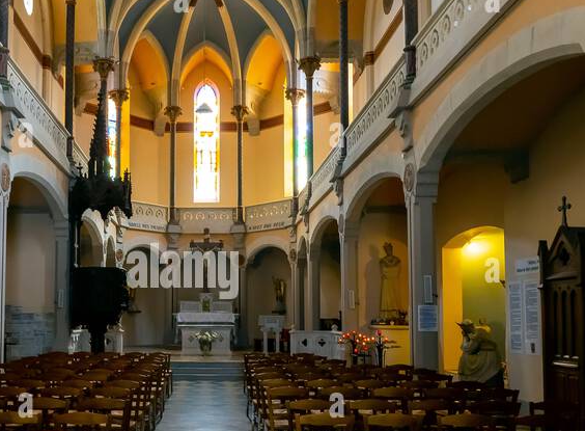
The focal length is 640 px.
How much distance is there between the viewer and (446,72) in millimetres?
9025

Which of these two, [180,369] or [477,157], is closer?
[477,157]

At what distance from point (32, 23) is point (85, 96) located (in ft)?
18.2

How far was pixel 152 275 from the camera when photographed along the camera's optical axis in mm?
22932

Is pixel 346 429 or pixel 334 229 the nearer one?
pixel 346 429

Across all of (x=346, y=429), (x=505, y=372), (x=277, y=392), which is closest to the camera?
(x=346, y=429)

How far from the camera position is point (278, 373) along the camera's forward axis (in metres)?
7.87

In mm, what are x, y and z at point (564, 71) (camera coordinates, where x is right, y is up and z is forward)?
(3109, 1601, 8614)

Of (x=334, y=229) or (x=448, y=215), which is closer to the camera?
(x=448, y=215)

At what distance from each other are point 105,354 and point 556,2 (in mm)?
8819

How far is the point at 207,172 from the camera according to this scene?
25487mm

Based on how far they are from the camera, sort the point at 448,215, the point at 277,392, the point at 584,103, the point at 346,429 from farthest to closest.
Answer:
the point at 448,215
the point at 584,103
the point at 277,392
the point at 346,429

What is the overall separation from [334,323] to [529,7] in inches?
507

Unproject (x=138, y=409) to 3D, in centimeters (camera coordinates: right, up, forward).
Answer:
(-155, -196, 614)

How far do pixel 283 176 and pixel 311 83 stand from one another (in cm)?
636

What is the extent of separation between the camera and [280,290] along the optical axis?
23.6 metres

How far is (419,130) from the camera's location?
9921 millimetres

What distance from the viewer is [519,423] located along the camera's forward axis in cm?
464

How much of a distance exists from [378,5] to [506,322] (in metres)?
8.11

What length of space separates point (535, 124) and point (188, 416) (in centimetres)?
642

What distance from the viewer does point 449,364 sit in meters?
13.1

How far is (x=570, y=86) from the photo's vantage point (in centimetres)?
912

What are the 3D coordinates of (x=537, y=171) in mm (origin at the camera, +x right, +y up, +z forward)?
(3468, 536, 10320)
